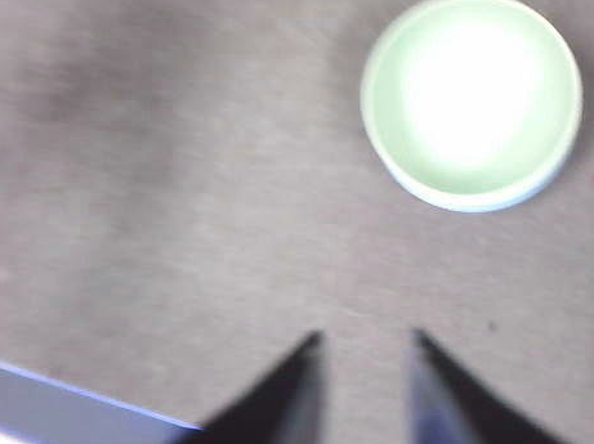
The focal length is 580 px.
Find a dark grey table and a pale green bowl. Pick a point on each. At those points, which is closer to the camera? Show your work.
Dark grey table: pixel (141, 157), depth: about 50.4 cm
Pale green bowl: pixel (470, 94), depth: about 45.4 cm
Comparison: 45.4 < 50.4
Answer: pale green bowl
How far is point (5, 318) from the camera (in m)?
0.487
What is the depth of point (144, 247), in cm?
48.2
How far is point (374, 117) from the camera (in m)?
0.387
